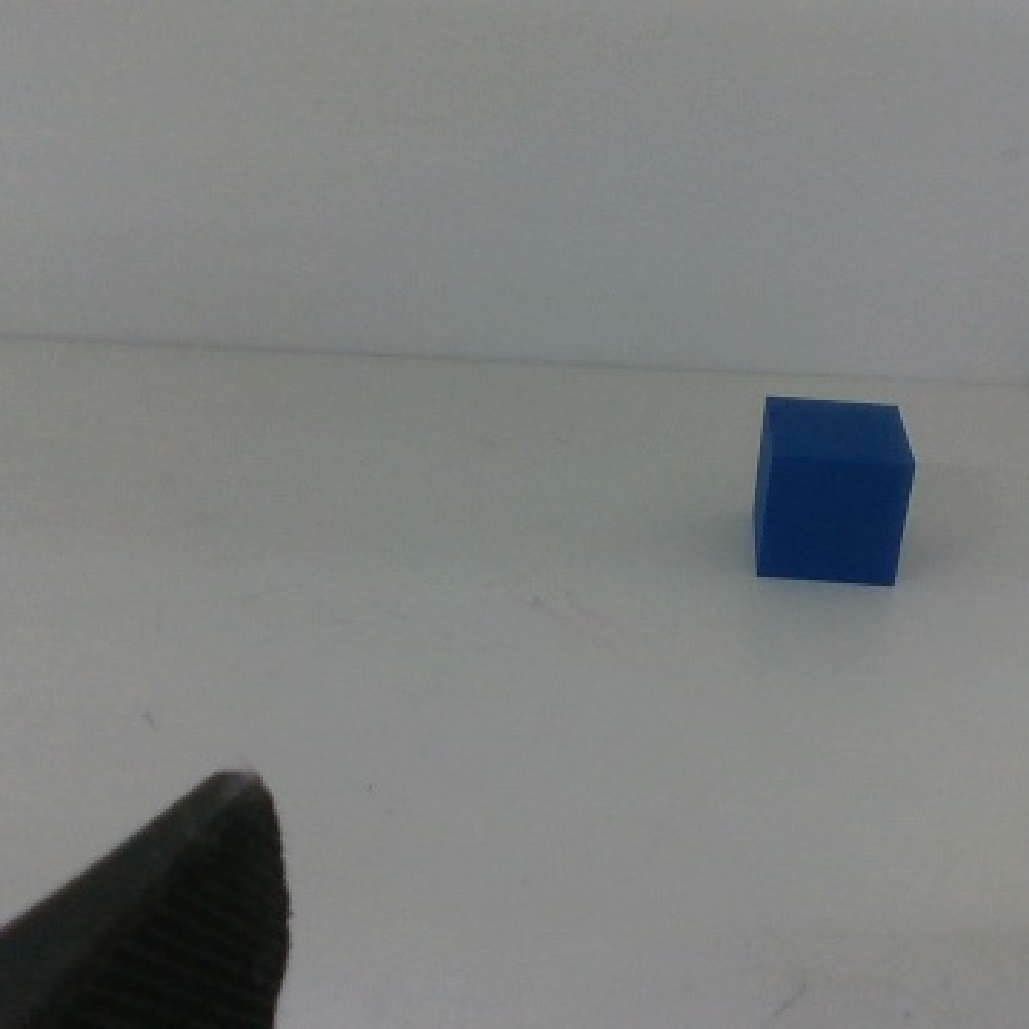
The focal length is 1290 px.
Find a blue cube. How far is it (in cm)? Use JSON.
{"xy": [836, 490], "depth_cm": 45.0}
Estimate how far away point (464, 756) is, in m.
0.38
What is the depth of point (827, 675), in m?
0.42
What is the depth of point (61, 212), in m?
0.62
